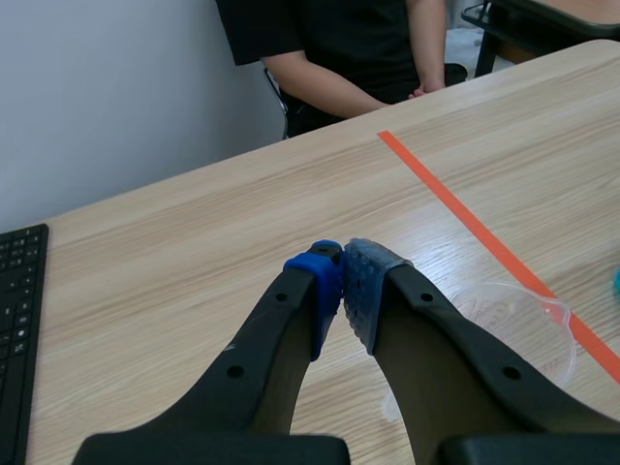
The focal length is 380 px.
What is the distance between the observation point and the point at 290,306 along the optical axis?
8.5 cm

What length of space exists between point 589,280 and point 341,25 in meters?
0.727

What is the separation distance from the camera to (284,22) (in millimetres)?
831

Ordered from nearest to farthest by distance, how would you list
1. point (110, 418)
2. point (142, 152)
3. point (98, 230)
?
point (110, 418), point (98, 230), point (142, 152)

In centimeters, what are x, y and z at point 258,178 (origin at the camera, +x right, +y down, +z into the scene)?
(-8.2, -9.2, 57.3)

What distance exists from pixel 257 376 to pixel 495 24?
5.013ft

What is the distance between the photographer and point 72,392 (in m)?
0.382

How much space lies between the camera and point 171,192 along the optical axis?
1.887 feet

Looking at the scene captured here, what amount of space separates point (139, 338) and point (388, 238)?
0.308 meters

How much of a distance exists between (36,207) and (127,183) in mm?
196

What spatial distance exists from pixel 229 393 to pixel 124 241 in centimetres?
51.7

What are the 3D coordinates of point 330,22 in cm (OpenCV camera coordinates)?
(4.0, -48.3, 84.1)

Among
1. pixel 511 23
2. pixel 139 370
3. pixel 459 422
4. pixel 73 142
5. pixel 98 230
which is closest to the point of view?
pixel 459 422

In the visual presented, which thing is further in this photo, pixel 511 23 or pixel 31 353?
pixel 511 23

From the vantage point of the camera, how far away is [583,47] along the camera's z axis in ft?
2.415

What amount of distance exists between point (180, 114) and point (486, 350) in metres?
0.939

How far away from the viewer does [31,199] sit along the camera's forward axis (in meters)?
0.624

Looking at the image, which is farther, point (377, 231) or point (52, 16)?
point (52, 16)

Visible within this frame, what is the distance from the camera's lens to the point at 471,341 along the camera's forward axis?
0.073 m

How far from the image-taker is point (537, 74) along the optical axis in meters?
0.692

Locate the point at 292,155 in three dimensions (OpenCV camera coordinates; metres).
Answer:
(-0.033, -0.133, 0.603)

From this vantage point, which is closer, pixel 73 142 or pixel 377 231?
pixel 377 231

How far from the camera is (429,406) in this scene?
84mm
